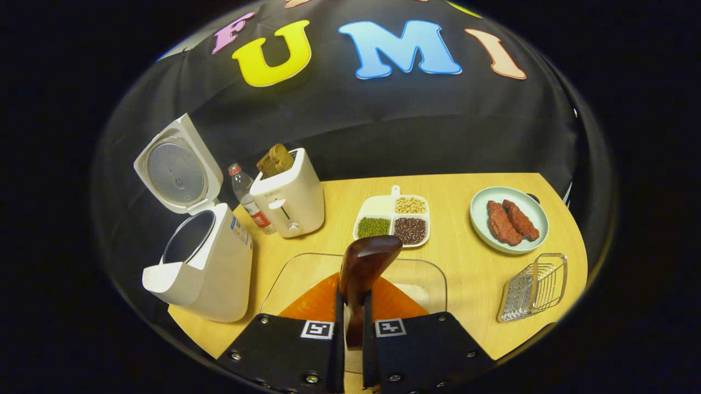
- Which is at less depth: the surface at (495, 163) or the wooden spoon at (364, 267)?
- The wooden spoon at (364, 267).
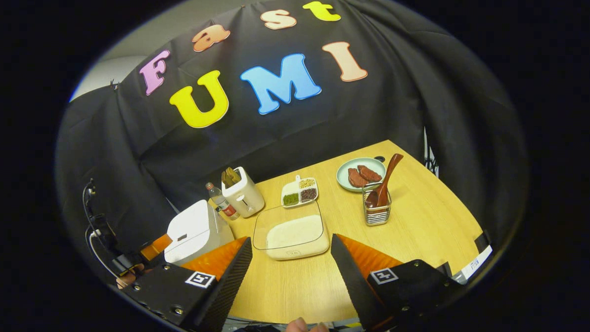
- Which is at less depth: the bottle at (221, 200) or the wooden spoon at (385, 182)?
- The wooden spoon.
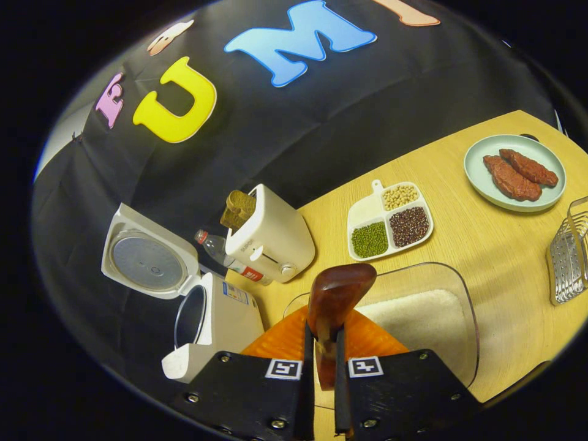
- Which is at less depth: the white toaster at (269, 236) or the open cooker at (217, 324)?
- The open cooker.
